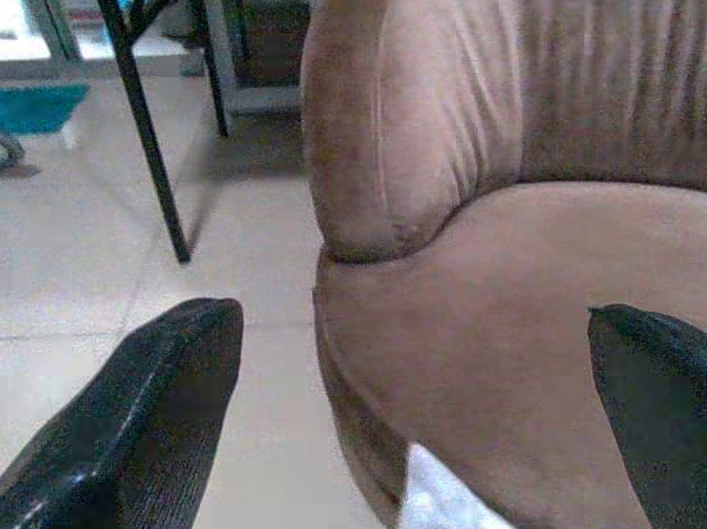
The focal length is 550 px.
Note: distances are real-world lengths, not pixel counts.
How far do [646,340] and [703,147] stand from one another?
2.505 feet

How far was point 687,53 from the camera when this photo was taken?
0.66 meters

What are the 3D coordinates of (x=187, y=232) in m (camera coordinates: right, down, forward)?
(-0.382, -0.073, 1.272)

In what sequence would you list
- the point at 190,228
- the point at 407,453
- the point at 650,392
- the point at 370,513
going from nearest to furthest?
the point at 650,392 → the point at 407,453 → the point at 370,513 → the point at 190,228

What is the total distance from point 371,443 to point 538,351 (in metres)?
0.20

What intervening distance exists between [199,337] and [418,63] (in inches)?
21.17

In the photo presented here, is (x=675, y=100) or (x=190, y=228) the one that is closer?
(x=675, y=100)

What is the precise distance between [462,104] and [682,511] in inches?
23.81

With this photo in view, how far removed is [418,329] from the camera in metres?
0.55

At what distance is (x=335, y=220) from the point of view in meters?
0.59

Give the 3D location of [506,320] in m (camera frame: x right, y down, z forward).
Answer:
(0.152, 0.056, 0.530)

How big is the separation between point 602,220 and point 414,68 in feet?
1.00

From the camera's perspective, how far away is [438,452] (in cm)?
47.0

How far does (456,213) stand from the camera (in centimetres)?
70.6

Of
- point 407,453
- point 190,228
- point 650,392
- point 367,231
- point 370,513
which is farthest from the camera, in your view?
point 190,228

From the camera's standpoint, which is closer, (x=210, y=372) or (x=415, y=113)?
(x=210, y=372)

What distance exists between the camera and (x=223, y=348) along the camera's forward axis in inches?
3.74

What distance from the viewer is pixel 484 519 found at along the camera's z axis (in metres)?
0.41

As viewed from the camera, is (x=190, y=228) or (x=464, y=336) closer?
(x=464, y=336)

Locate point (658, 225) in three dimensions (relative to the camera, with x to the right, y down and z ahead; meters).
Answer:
(0.375, -0.047, 0.648)

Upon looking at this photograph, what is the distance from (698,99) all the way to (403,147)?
1.361ft

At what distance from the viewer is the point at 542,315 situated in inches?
20.84

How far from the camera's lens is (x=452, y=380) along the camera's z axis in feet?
1.63
